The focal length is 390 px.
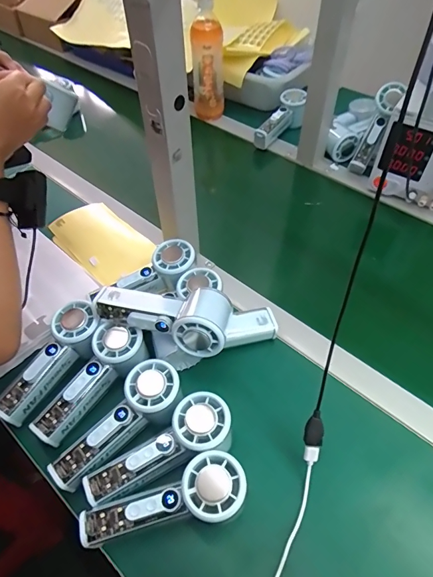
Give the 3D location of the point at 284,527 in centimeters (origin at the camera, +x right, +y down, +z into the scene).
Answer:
(6.7, 23.5, 38.3)

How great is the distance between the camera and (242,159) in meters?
0.990

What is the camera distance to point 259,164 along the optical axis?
0.840 meters

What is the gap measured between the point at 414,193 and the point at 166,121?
455 mm

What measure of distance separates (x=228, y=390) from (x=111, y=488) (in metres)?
0.168

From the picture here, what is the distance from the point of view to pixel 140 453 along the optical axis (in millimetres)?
377

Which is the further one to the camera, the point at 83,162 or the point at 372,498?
the point at 83,162

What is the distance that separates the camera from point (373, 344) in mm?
863

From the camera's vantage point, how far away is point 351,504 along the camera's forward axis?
384mm

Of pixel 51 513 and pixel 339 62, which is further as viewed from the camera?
pixel 51 513

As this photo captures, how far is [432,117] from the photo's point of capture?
0.557 m

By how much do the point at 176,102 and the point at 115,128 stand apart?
0.694m

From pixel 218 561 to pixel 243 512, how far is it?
50 mm

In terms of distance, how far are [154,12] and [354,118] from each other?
561 mm

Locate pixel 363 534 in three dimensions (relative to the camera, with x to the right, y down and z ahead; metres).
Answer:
(0.138, 0.232, 0.367)

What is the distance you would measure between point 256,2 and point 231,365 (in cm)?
96.5

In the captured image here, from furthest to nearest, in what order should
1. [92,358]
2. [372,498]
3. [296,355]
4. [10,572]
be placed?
[10,572] > [296,355] > [92,358] > [372,498]

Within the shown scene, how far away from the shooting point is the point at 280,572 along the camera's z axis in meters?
0.344

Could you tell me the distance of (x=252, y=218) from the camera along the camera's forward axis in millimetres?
1112

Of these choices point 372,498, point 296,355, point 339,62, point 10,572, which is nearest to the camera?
point 372,498

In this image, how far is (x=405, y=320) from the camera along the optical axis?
826 mm

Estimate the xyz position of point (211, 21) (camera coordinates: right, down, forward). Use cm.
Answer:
(-1.0, -51.2, 74.8)

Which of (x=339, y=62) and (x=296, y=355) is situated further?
(x=339, y=62)
